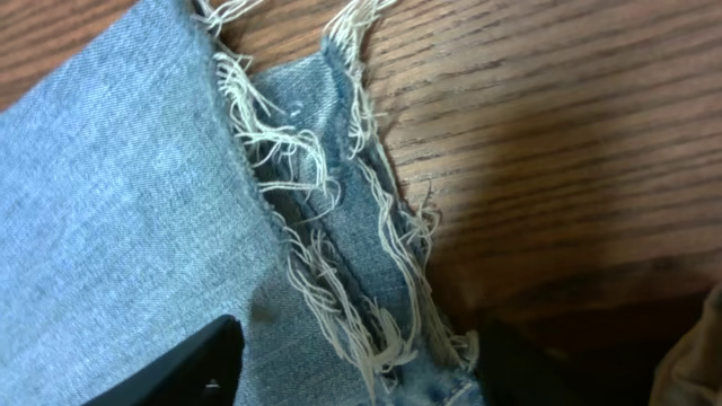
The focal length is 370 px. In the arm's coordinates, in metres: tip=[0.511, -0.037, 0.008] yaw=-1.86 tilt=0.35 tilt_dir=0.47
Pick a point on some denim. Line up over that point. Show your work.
Denim: pixel (147, 248)
Going straight down, the gripper lands at: (356, 335)
Gap right in the image ~ -0.074 m
Gap up in the image ~ 0.014 m
Image right, in the arm's axes = (cos(yaw), sin(yaw)) = (cos(-1.86), sin(-1.86)) = (-0.285, -0.958)
Image up, in the arm's axes = (-sin(yaw), cos(yaw)) = (0.958, -0.285)
Move = gap right * image right + gap up * image up = -0.074 * (-0.285, -0.958) + 0.014 * (0.958, -0.285) = (0.035, 0.067) m
New position = tip + move = (0.511, -0.037) + (0.035, 0.067) = (0.546, 0.030) m
Length of the move = sqrt(0.035**2 + 0.067**2) = 0.076 m
Lined up before moving (within 0.02 m)? 0.076 >= 0.02, so no
